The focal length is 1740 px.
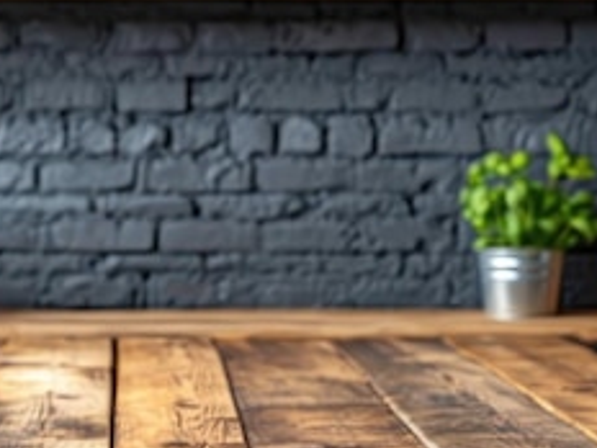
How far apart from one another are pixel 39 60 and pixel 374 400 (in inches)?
68.6

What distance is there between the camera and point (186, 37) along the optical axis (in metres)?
3.70

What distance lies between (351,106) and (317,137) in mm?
96

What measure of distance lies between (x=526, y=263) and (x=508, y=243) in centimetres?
6

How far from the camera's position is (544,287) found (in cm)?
341

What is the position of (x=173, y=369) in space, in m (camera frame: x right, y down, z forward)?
(-0.18, 0.21, 2.50)

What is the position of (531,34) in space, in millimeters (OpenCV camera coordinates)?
(490, -398, 3739)

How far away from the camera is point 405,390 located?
2.25m

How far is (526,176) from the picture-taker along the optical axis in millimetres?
3713

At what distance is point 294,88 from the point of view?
3.72 m

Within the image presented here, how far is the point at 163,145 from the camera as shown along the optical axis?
3708 mm

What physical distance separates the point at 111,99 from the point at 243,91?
0.28 meters

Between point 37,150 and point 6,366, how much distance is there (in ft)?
4.11

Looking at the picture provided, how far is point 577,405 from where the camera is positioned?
211cm

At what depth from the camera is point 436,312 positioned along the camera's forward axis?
11.8 feet

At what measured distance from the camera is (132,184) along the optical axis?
3706mm

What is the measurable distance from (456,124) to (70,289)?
89 centimetres

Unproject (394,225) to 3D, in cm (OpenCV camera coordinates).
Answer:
(21, 0, 375)
